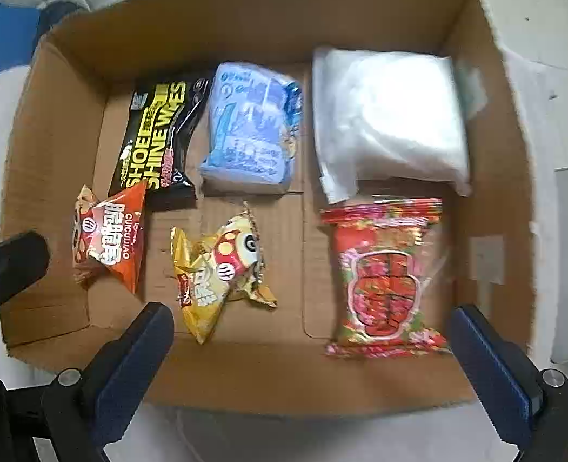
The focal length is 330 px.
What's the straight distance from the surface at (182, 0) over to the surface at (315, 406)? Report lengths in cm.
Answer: 25.9 cm.
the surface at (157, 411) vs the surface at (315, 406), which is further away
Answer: The surface at (157, 411).
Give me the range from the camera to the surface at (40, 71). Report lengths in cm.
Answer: 19.3 cm.
